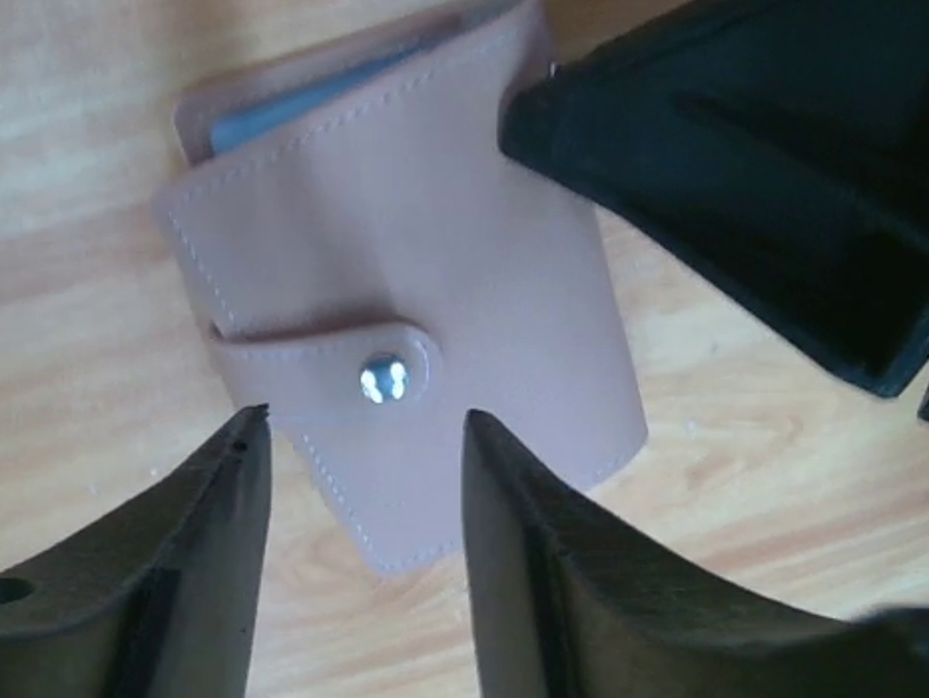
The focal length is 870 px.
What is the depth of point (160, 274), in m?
0.178
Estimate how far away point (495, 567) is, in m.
0.106
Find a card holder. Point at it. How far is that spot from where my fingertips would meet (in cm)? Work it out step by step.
Where the fingertips would meet: at (364, 425), depth ≈ 14.9 cm
Card holder: at (395, 270), depth ≈ 17.1 cm
Ahead = object depth - fingertip depth = 17.1 - 14.9 = 2.2 cm
Right of the fingertips ≈ 0.6 cm
Down from the fingertips ≈ -2.8 cm
Total distance = sqrt(ahead^2 + right^2 + down^2) = sqrt(2.2^2 + 0.6^2 + (-2.8)^2) = 3.6 cm
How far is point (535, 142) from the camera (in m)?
0.157
